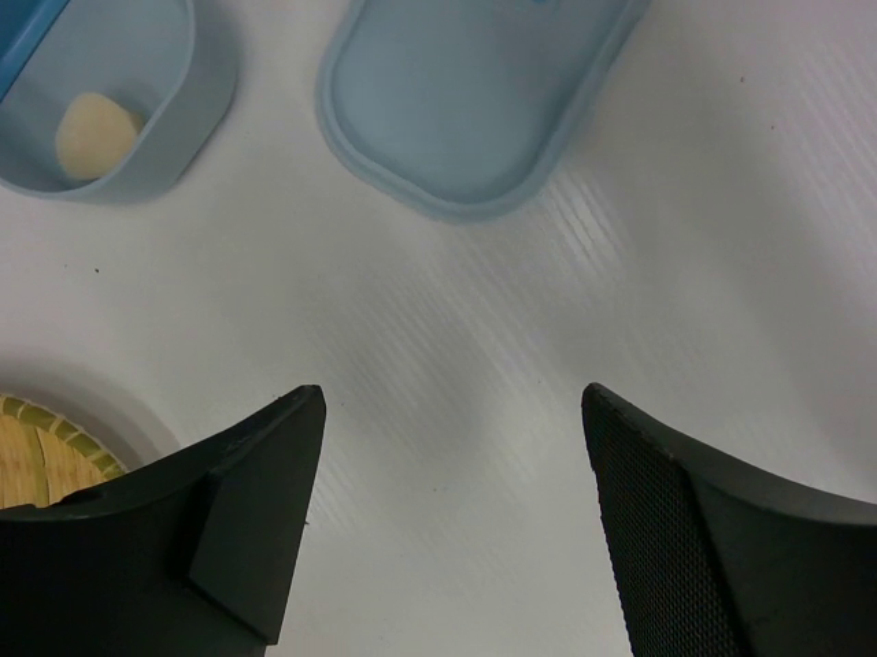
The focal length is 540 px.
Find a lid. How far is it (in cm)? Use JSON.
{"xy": [452, 101], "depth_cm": 21.7}
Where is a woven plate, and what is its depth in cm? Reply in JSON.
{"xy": [50, 459], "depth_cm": 22.8}
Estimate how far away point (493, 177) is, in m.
0.22
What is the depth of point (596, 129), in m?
0.22
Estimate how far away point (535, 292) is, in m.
0.23
